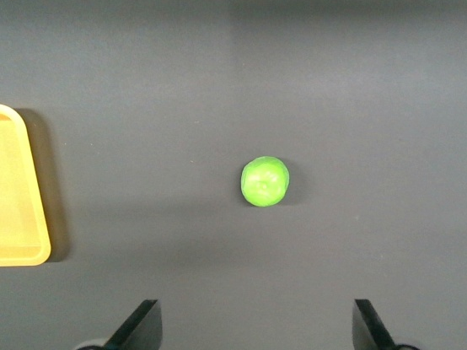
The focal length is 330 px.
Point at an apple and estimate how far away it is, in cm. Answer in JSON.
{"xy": [265, 182], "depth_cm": 47.2}
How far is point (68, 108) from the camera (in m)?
0.51
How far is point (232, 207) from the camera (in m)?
0.55
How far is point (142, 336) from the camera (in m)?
0.13
